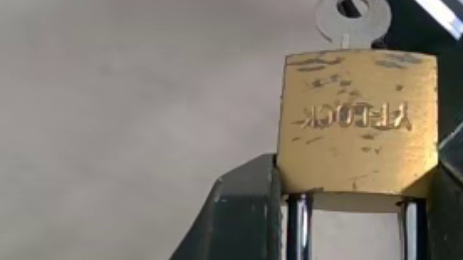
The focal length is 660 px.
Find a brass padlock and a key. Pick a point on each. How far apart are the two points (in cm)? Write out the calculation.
Brass padlock: pixel (358, 118), depth ≈ 9.7 cm
Key: pixel (348, 14), depth ≈ 11.5 cm
Offset in the image plane ≈ 1.9 cm
Depth offset = 11.5 - 9.7 = 1.8 cm
Distance = sqrt(offset in the image plane^2 + depth offset^2) = sqrt(1.9^2 + 1.8^2) = 2.6 cm
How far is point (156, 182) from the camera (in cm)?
20.9
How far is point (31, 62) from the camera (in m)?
0.205
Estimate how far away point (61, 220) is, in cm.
17.9
